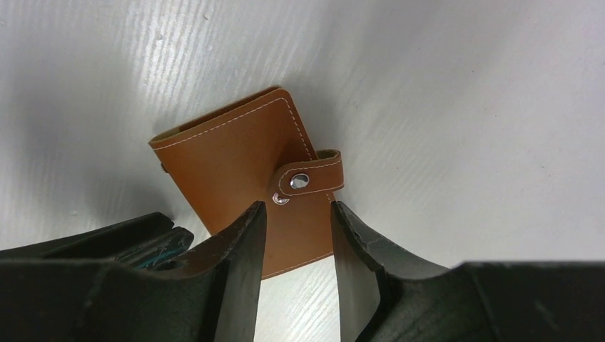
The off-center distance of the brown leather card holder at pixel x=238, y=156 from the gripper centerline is 2.9 cm to the left.
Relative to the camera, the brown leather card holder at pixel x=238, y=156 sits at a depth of 15.3 cm.
